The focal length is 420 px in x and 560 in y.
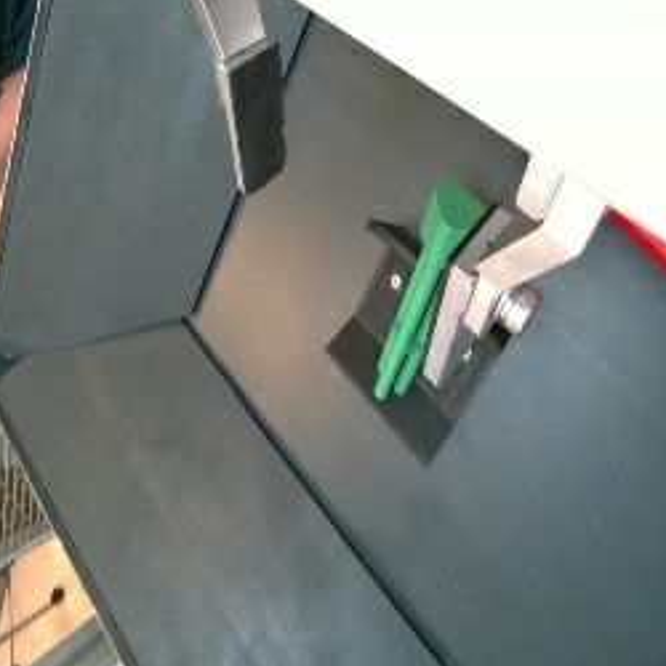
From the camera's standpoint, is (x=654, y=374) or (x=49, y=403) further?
(x=49, y=403)

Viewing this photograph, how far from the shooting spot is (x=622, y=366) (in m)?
0.313

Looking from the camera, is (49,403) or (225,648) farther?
(49,403)

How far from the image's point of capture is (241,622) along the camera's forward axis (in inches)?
15.57

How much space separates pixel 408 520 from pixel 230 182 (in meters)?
0.320

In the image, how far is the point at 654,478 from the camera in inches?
12.21

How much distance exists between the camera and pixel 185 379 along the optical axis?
484mm

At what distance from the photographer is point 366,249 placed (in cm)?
39.8

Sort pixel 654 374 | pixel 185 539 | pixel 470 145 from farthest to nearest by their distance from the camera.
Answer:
pixel 185 539, pixel 470 145, pixel 654 374

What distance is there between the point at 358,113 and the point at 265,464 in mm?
287

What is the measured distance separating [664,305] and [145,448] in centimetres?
48.2

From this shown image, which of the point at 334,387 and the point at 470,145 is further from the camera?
the point at 334,387

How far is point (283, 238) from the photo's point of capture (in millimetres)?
439

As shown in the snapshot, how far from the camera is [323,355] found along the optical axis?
16.92 inches

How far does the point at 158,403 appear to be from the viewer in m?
0.472

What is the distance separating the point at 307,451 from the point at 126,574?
202 mm

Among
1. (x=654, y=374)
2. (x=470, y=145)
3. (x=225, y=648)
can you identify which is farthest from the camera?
(x=225, y=648)

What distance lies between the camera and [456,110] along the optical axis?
35.0 centimetres

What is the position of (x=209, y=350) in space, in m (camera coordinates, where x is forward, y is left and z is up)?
(0.507, 0.152, -0.016)

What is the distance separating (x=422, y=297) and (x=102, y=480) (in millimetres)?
371

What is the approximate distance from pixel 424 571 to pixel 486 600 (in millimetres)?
56

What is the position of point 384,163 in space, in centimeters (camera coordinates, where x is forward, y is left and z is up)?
(38.2, -4.8, 11.7)

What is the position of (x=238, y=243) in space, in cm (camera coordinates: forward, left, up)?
(46.7, 10.7, 7.6)
